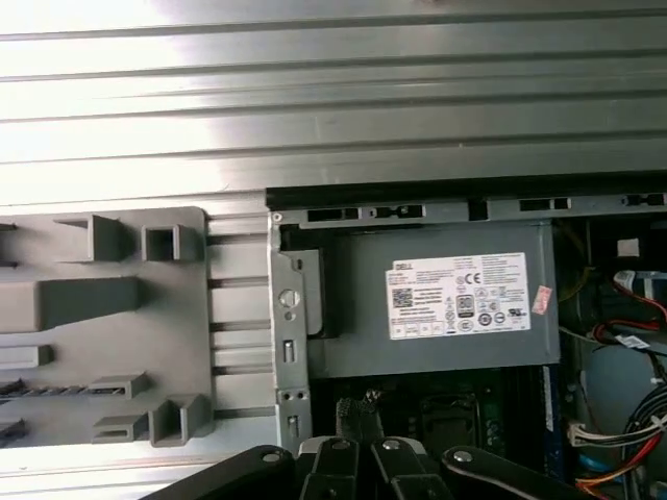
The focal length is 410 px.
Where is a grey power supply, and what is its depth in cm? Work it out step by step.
Location: (438, 313)
Opposite edges: (327, 305), (553, 290)
Apparent size = sqrt((553 - 327)^2 + (305 - 290)^2) = 226 px
Physical size ≈ 12.5 cm
Distance from the camera = focal length * physical size / apparent size = 410 * 12.5 / 226 = 22.7 cm
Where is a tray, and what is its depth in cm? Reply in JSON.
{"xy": [105, 344], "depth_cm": 36.6}
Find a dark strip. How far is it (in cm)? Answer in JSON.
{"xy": [47, 390], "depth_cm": 35.7}
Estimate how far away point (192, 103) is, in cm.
38.0
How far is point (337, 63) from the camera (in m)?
0.38
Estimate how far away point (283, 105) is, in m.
0.38
